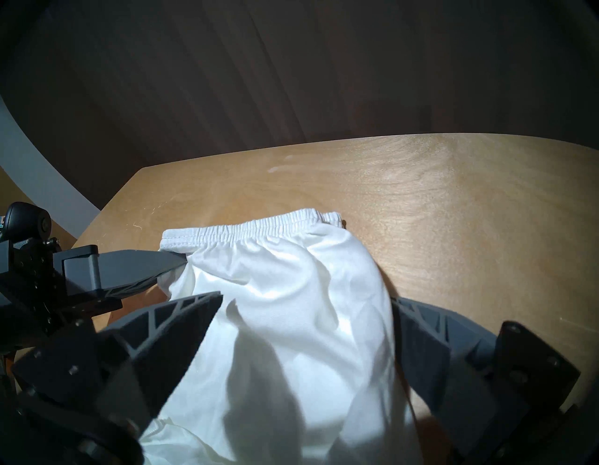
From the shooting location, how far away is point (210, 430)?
9.9cm

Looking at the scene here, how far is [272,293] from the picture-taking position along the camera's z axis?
12.9cm

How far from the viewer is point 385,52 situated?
0.57 m

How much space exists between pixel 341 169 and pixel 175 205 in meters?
0.23

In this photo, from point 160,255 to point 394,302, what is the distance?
161 mm

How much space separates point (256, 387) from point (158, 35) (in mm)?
1253

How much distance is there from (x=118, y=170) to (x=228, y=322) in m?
2.17

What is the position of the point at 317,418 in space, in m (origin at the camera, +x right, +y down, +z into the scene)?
(0.009, 0.081, 0.089)

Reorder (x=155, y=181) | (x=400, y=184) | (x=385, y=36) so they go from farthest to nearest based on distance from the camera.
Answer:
(x=385, y=36) → (x=155, y=181) → (x=400, y=184)

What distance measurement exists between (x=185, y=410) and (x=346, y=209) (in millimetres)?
165

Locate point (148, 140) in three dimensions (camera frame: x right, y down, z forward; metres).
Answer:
(-1.044, -0.641, 1.484)

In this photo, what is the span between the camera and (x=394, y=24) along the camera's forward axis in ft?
1.62

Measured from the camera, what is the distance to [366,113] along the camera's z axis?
2.451ft

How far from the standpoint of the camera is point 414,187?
15.6cm

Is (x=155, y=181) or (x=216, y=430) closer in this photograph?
(x=216, y=430)

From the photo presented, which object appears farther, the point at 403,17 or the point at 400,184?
the point at 403,17

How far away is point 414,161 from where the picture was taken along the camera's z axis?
17.1 centimetres

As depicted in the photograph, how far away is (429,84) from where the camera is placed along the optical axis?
23.08 inches

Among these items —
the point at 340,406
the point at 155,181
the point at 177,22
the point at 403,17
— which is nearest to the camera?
the point at 340,406

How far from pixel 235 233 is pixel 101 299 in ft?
0.33

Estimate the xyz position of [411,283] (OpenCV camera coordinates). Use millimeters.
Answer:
(62, 28, 117)

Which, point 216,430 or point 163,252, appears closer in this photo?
point 216,430

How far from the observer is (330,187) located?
19.1cm
